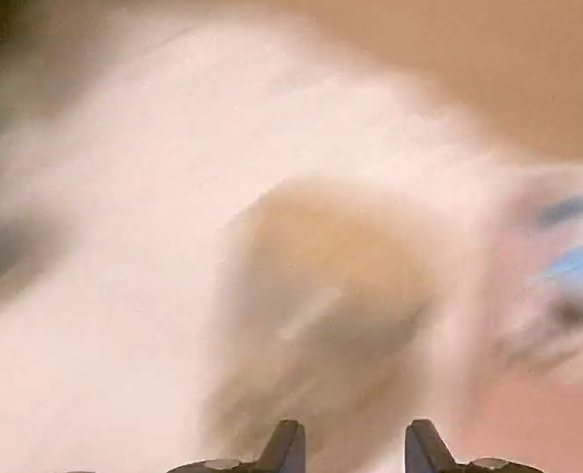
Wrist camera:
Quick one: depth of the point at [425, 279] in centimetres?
21.7
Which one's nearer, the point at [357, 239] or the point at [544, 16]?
point at [357, 239]
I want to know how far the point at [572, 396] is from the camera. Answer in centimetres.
25.0
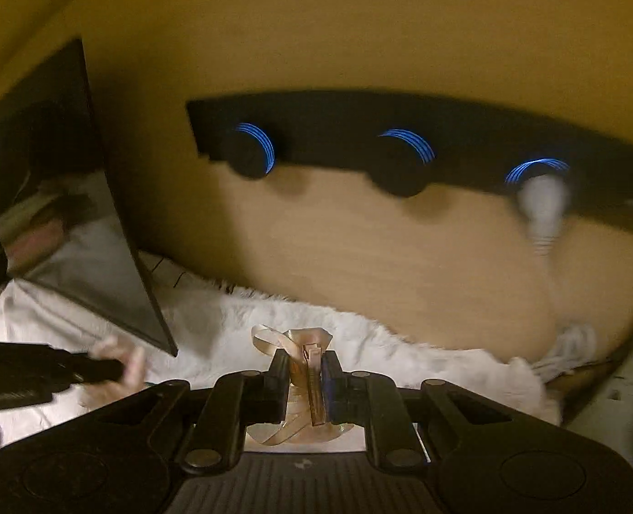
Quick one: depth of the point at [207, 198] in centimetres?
45.2
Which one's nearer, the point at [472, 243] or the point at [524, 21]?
point at [524, 21]
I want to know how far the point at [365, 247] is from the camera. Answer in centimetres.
39.9
